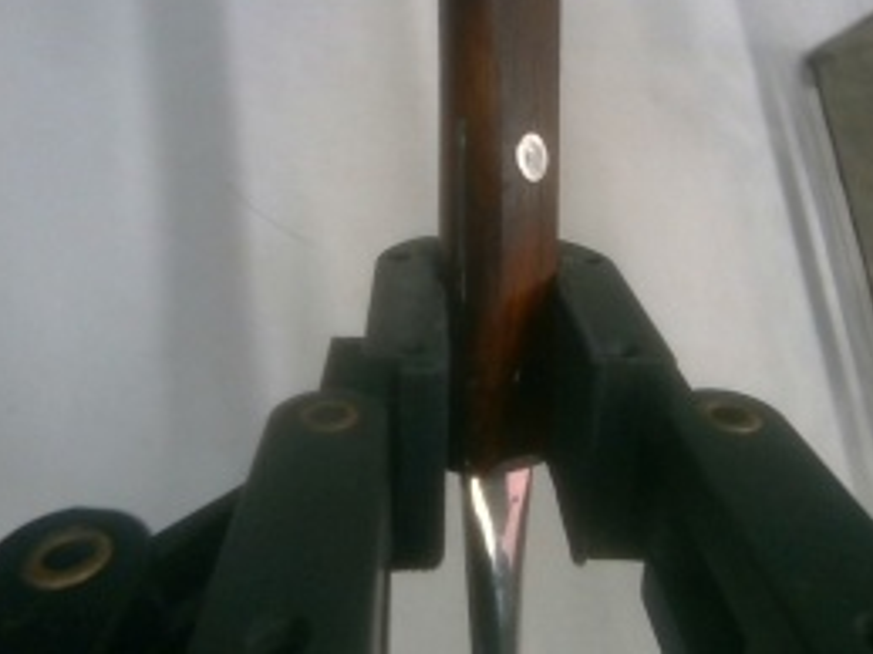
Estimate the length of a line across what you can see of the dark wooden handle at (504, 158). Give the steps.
Real size ≈ 1.2 cm
Edges: (443, 158), (557, 158)
Apparent size = 557 − 443 = 114 px
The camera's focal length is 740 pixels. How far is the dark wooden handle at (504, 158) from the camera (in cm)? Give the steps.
Distance from the camera = focal length × real size ÷ apparent size = 740 × 1.2 ÷ 114 = 7.8 cm
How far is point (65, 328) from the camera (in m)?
0.128
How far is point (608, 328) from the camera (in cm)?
7.4
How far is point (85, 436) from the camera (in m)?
0.125
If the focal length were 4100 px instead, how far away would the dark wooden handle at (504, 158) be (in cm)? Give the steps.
Distance from the camera = focal length × real size ÷ apparent size = 4100 × 1.2 ÷ 114 = 43.2 cm
